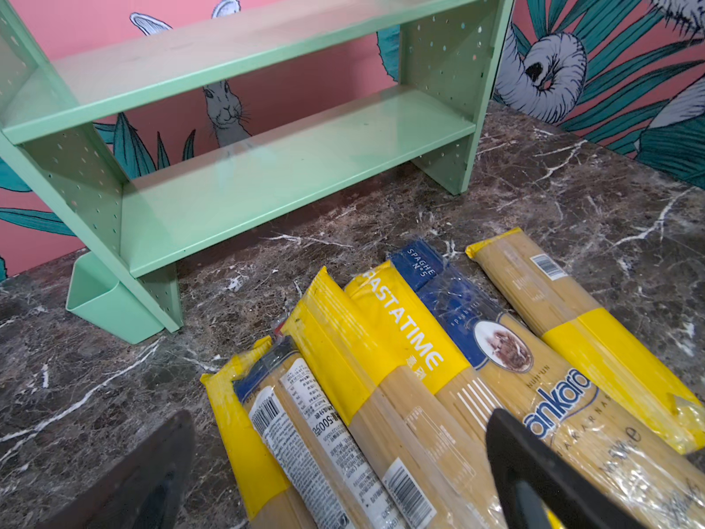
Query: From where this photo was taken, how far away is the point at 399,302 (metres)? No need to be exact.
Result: Roughly 0.32 metres.
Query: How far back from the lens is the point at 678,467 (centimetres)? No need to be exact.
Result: Looks like 23 centimetres.
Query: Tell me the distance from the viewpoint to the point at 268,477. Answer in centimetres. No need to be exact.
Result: 27 centimetres from the camera.
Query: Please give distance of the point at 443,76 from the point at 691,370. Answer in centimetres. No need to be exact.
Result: About 45 centimetres apart.
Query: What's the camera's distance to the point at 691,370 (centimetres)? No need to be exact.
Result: About 33 centimetres from the camera.
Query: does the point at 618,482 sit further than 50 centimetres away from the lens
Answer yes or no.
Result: no
